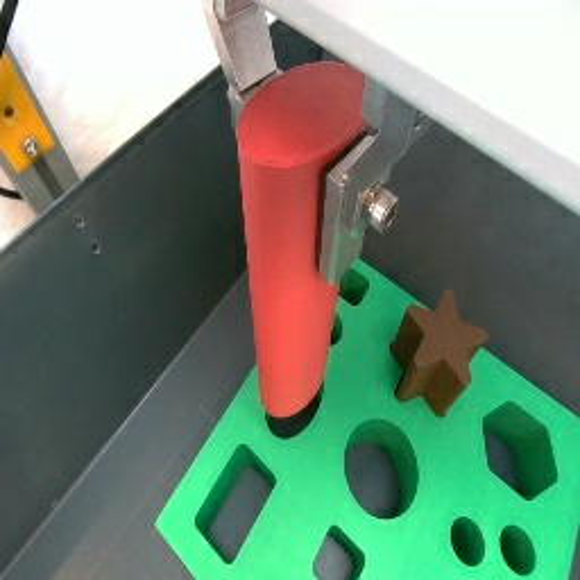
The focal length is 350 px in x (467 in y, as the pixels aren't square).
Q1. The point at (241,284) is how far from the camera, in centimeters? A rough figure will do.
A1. Roughly 38 centimeters.

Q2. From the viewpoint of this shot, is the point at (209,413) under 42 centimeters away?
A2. Yes.

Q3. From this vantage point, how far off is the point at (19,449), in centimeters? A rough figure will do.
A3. Roughly 26 centimeters.

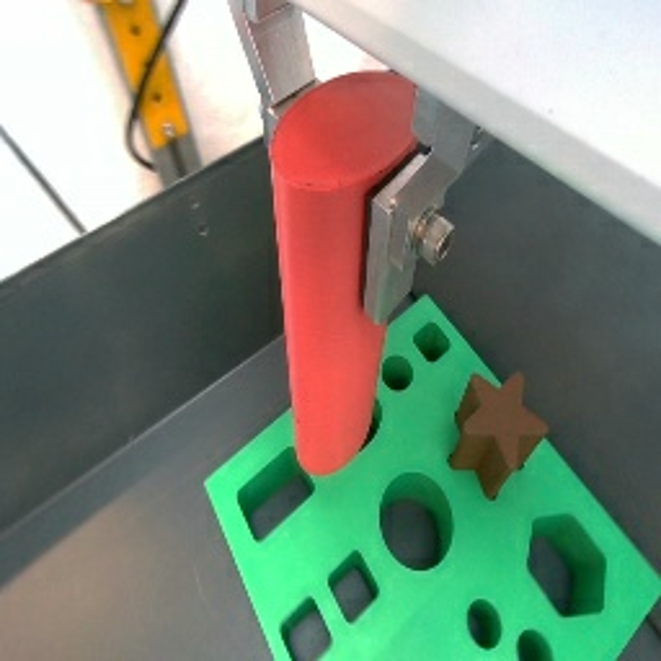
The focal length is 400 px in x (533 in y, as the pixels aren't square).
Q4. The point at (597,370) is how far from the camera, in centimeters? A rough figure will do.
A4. Roughly 31 centimeters.

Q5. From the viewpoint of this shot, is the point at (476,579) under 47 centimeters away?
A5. Yes.

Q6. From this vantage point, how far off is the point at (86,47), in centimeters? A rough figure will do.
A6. Roughly 32 centimeters.

